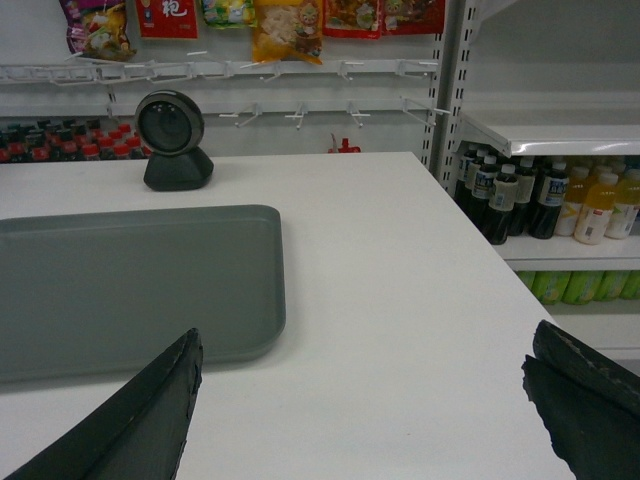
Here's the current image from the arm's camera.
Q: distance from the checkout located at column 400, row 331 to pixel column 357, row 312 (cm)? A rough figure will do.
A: Best guess: 4 cm.
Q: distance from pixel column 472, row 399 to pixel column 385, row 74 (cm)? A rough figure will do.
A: Best guess: 101 cm.
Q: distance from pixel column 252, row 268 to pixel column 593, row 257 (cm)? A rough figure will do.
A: Best guess: 96 cm.
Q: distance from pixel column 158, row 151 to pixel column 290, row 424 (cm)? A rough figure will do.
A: Best guess: 46 cm.
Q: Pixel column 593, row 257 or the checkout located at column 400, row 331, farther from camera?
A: I think pixel column 593, row 257.
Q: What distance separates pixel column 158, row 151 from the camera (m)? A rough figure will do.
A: I'd estimate 0.58 m.
